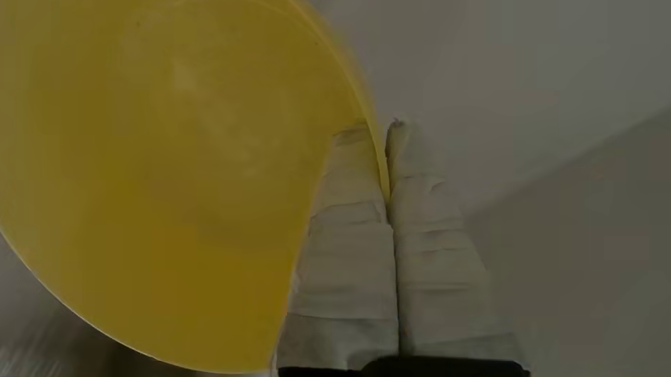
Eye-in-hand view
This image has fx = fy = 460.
Judging by eye, point (397, 87) is 32cm from the camera.
Point (102, 361) lies at roughly 47cm from the camera.
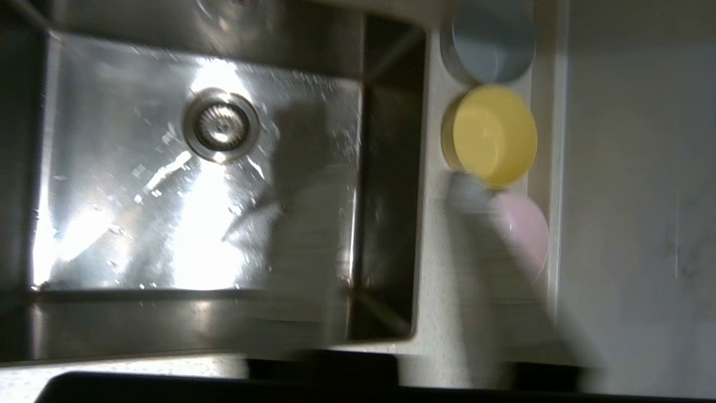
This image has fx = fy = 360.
Judging by eye, the yellow bowl at (495, 134) is 49cm from the camera.
The sink at (112, 235) lies at roughly 54cm from the camera.
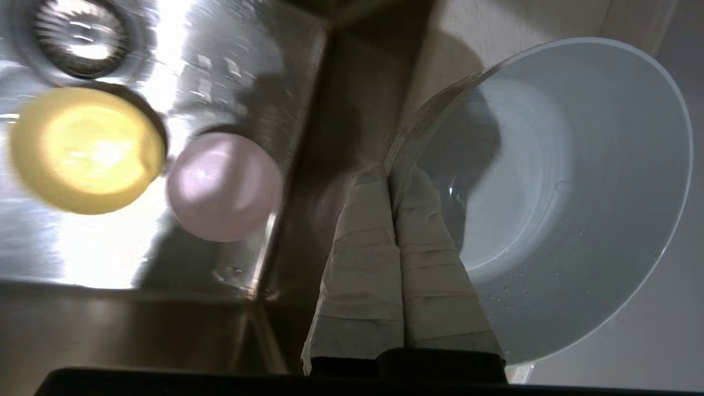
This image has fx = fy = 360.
Judging by eye, the pale grey-blue bowl at (561, 198) is 23cm from the camera.
The yellow-green bowl at (85, 149) lies at roughly 36cm from the camera.
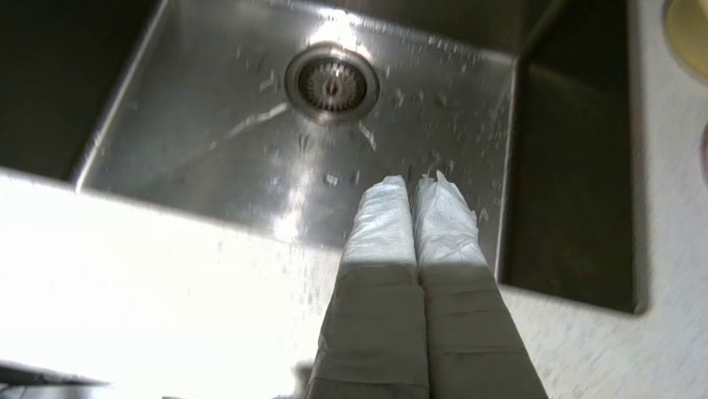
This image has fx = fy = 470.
Judging by eye, the drain at (333, 81) is 62cm from the camera.
Point (652, 357) lies at roughly 27cm from the camera.
